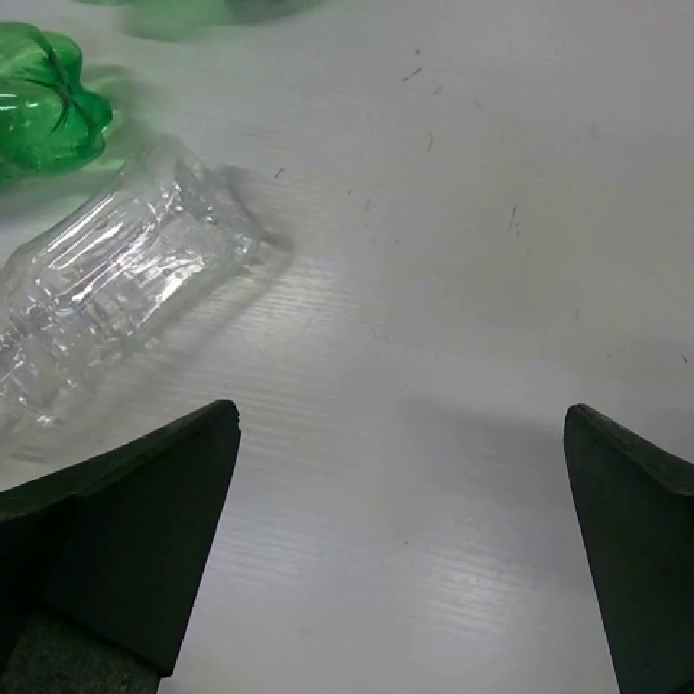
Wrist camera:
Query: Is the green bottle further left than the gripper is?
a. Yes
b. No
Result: a
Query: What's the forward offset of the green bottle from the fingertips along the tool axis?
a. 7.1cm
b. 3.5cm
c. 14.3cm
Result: c
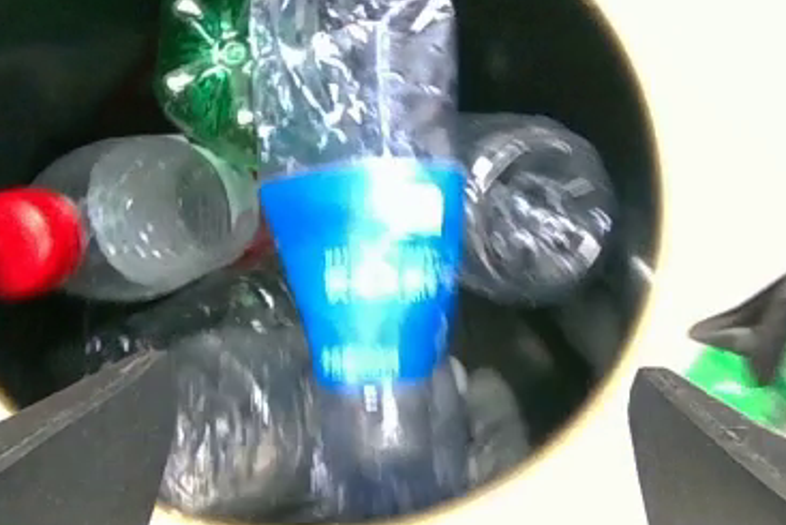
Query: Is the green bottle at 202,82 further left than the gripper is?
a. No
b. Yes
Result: b
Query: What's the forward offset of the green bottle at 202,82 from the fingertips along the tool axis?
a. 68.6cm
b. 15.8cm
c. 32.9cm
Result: b
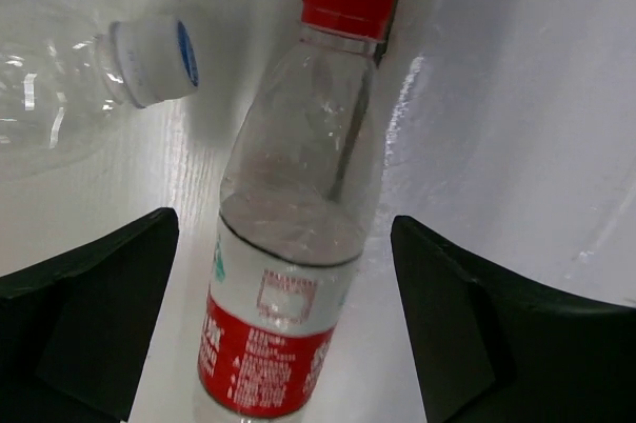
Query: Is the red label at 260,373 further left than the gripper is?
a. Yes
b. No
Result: a
